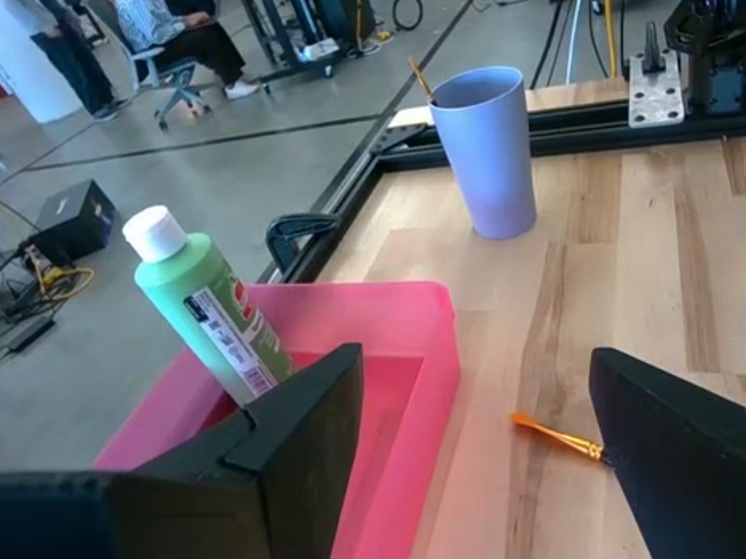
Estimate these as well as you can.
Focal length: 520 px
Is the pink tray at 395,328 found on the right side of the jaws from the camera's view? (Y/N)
N.
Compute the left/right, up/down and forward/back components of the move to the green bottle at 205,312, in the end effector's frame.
Left by 5.8in, then down by 2.8in, then forward by 7.5in.
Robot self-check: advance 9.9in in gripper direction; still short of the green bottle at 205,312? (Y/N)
N.
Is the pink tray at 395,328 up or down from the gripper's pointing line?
Down.
